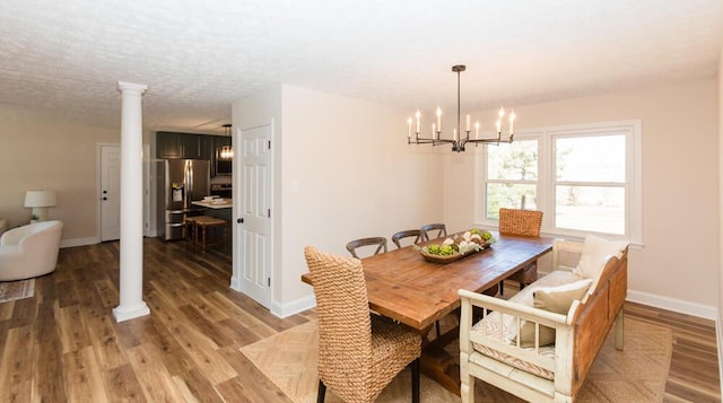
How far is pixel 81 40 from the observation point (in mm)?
2291

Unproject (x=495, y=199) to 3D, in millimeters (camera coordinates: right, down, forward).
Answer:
(1887, -32, 4918)

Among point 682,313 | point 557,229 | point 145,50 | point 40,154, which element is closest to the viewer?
point 145,50

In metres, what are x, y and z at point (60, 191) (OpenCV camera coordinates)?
(-5.42, -0.18, 6.28)

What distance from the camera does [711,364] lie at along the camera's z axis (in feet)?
8.45

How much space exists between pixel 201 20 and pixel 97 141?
20.0 feet

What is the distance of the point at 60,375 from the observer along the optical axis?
2420 mm

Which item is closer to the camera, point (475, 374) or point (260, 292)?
point (475, 374)

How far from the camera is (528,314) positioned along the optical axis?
165 centimetres

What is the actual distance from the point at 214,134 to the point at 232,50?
18.6ft

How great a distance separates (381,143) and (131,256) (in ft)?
9.67

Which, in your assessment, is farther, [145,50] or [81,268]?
[81,268]

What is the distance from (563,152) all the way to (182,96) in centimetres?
452

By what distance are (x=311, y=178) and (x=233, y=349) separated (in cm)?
172

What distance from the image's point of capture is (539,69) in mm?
2955

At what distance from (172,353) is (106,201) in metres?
5.50

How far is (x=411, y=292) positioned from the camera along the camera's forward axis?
1.99 metres

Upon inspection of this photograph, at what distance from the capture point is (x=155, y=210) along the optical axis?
7383mm

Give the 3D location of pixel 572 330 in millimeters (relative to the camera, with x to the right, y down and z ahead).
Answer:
(919, 562, 1521)

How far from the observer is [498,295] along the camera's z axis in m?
3.75

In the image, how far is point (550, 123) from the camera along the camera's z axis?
14.0 ft

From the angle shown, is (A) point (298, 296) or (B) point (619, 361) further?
(A) point (298, 296)

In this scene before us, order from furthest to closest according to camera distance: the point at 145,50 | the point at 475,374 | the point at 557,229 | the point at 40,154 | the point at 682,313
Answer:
the point at 40,154 > the point at 557,229 > the point at 682,313 > the point at 145,50 > the point at 475,374
